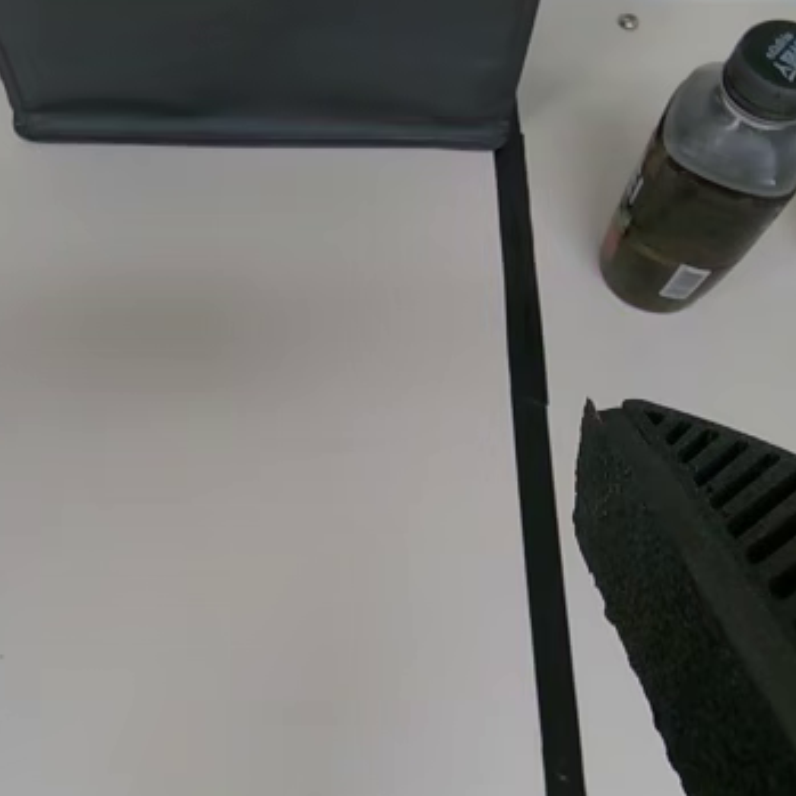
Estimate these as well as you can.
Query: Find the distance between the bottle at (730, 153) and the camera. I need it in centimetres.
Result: 38.3 centimetres
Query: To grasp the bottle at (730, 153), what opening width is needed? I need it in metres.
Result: 0.064 metres
